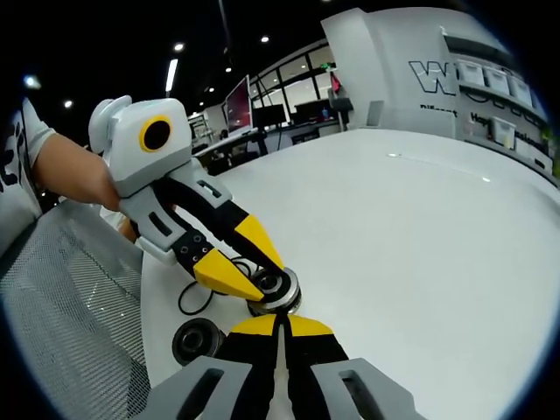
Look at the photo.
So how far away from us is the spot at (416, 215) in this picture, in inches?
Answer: About 7.2 in from the camera.
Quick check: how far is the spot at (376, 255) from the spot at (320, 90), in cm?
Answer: Roughly 394.2 cm in a straight line.
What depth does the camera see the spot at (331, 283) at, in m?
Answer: 0.141 m.
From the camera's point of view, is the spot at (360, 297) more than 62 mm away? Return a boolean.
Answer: true
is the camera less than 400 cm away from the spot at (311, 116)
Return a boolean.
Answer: true
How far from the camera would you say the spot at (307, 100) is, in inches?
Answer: Somewhere near 130.4 in.
